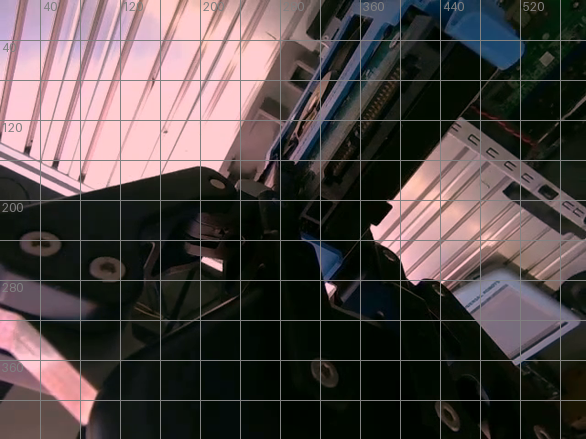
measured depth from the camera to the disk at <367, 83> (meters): 0.124
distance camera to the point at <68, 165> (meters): 0.527
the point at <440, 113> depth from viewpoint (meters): 0.110
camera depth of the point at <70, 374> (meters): 0.063
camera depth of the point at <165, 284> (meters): 1.637
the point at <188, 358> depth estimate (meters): 0.065
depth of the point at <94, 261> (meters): 0.071
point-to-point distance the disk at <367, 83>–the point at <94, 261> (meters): 0.100
